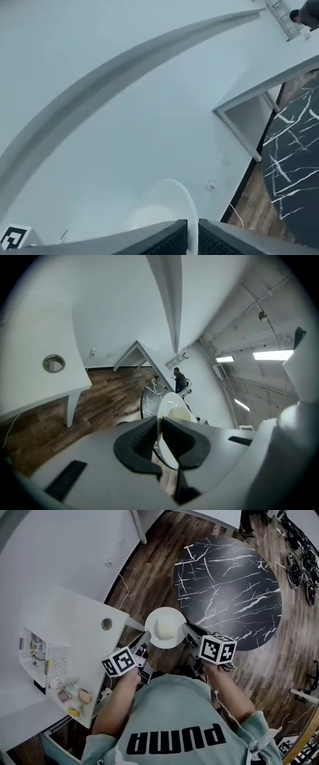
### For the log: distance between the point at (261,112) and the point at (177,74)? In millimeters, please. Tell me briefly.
About 1144 millimeters apart.

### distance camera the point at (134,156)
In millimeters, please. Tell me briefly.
Roughly 937 millimeters from the viewpoint.

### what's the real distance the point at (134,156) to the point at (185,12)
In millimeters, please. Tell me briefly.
The distance is about 1419 millimeters.

